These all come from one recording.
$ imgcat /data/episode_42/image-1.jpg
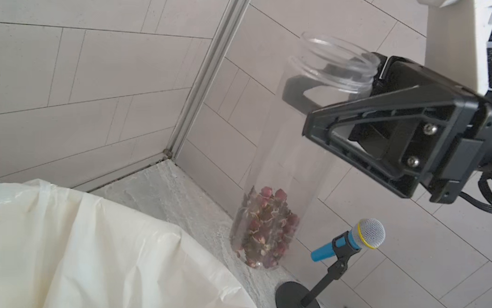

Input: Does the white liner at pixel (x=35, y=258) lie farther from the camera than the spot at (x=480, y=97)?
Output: yep
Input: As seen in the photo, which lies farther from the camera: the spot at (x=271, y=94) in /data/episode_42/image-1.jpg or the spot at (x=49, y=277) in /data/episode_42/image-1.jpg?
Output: spot at (x=271, y=94) in /data/episode_42/image-1.jpg
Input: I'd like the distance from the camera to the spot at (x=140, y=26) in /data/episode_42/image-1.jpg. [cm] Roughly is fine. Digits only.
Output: 53
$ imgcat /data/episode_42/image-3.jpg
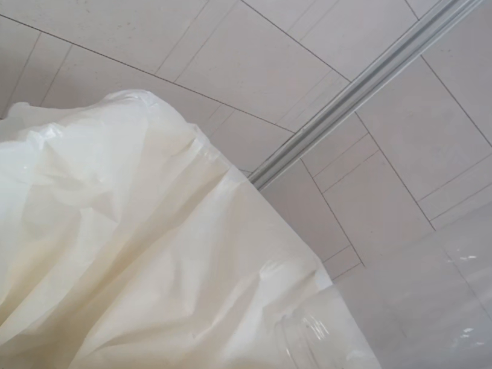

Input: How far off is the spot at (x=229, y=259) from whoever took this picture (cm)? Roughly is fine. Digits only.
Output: 30
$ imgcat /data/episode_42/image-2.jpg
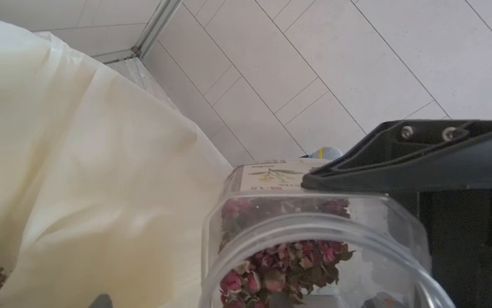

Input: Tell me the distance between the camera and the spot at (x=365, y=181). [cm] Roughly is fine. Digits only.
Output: 14
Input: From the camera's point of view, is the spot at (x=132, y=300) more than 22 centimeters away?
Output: yep
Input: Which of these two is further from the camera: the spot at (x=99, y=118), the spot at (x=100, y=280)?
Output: spot at (x=100, y=280)
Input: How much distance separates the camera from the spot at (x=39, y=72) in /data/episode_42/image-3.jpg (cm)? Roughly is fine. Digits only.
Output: 45
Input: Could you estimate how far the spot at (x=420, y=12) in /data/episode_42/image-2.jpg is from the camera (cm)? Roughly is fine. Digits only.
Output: 59
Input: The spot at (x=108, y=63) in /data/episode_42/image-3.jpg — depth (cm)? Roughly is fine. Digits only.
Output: 49
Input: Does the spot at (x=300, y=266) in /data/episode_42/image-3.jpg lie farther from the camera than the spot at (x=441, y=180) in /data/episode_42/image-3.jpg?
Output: nope
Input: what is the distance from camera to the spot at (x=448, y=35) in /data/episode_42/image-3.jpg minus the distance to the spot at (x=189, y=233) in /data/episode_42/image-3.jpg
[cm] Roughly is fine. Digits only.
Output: 46
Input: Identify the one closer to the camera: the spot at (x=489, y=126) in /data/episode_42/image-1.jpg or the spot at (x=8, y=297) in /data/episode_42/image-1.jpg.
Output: spot at (x=489, y=126) in /data/episode_42/image-1.jpg
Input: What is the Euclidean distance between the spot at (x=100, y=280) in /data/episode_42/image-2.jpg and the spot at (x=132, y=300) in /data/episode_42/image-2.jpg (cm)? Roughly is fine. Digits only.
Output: 5
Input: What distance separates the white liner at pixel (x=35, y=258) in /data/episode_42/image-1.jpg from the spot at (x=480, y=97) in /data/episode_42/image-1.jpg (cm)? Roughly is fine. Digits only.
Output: 36
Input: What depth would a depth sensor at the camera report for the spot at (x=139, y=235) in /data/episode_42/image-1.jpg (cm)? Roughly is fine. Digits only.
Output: 28
